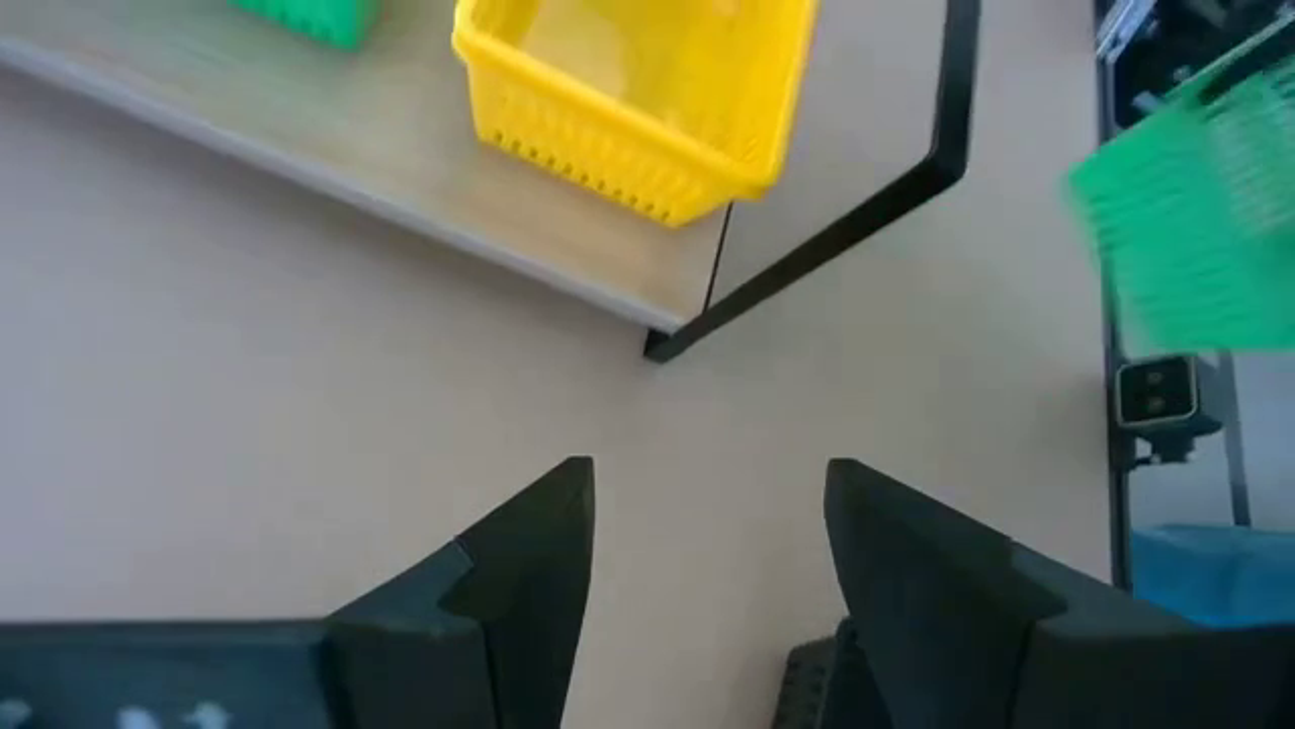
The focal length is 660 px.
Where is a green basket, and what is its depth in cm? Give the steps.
Pixel: (1184, 189)
Endpoints: (1181, 86), (1181, 351)
Apparent span = 351 − 86 = 265 px
Actual span ≈ 10.6 cm
Distance = focal length × actual span ÷ apparent span = 660 × 10.6 ÷ 265 = 26.4 cm
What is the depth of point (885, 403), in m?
0.358
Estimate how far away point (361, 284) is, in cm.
26.8
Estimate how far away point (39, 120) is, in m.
0.239
